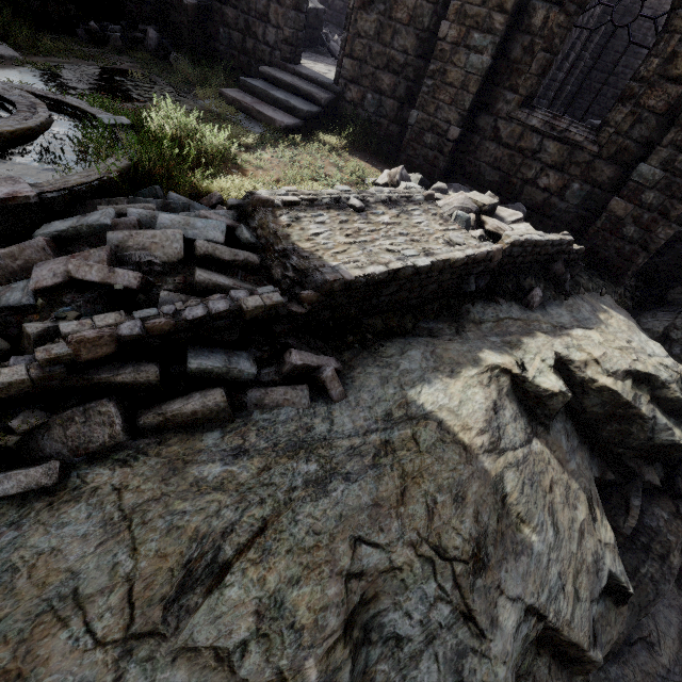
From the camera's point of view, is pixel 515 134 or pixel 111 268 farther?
pixel 515 134

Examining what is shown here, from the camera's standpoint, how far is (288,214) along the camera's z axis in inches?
179

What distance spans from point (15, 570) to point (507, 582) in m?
3.73

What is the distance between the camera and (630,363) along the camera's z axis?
5711mm

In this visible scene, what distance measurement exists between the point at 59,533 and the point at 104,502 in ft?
0.94

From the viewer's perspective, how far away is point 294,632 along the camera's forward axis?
7.30ft

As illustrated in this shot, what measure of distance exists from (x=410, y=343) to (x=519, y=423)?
1743 mm

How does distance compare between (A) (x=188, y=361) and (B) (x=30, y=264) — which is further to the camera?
(B) (x=30, y=264)

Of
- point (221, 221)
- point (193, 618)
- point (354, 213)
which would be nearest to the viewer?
point (193, 618)

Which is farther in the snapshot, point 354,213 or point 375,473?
point 354,213

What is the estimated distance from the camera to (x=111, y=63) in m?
9.36

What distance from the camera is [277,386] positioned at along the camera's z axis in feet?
11.3

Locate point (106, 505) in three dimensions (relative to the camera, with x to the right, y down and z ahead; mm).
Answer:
(-1702, 1193, 2471)

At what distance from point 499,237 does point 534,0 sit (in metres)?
4.79

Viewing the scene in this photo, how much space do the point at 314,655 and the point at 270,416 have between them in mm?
1771

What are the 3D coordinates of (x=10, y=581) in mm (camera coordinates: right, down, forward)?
(-2020, 1467, 2082)

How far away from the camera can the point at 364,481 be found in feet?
10.2

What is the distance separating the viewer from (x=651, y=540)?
6355 mm

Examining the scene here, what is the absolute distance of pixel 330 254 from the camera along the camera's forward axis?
4.27 m

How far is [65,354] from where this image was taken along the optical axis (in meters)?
2.50

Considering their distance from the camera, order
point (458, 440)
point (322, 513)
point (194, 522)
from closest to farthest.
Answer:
point (194, 522) → point (322, 513) → point (458, 440)

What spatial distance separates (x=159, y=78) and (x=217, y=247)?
30.5 feet

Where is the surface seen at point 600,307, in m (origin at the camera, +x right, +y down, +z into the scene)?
(5.27, -0.68, 6.93)
